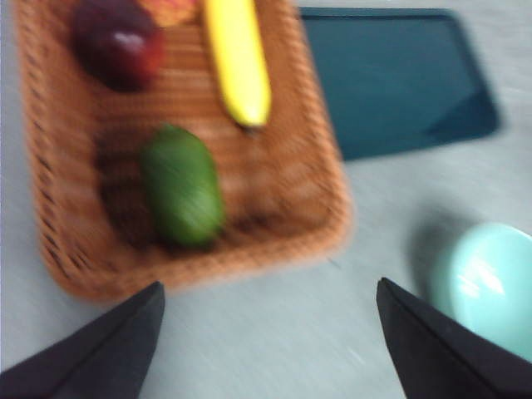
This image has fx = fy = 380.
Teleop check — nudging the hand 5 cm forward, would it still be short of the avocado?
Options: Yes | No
Yes

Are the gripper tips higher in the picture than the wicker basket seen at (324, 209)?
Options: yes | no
no

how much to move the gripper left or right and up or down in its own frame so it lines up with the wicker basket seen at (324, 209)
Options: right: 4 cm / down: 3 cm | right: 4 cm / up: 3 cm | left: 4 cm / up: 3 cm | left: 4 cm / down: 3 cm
right: 4 cm / down: 3 cm

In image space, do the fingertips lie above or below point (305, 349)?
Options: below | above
above

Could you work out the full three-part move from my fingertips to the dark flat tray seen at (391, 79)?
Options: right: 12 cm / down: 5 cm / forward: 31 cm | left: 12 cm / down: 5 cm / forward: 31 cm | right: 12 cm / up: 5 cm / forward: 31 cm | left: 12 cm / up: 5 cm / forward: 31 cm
right: 12 cm / up: 5 cm / forward: 31 cm

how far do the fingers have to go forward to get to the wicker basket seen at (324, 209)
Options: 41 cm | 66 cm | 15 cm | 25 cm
15 cm

